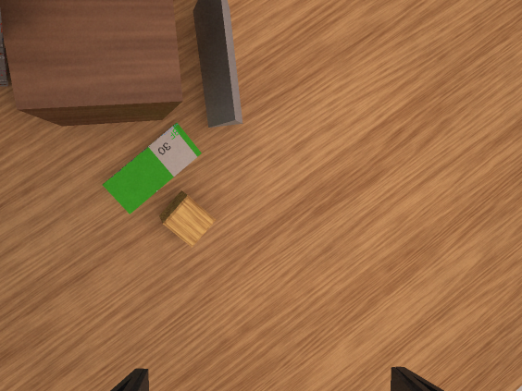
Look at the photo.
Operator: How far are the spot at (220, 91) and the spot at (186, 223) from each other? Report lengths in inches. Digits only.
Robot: 3
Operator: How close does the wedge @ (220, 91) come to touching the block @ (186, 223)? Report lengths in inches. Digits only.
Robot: 2
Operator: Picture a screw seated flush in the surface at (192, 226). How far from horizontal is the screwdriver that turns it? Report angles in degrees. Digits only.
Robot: 90
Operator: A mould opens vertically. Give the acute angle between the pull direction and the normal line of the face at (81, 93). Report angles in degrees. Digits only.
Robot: 0
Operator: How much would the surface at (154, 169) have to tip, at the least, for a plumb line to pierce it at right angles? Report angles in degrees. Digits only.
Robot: 0
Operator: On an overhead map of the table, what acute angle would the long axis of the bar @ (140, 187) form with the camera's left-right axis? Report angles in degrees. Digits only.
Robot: 38
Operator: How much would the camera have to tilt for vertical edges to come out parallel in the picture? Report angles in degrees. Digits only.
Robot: 69
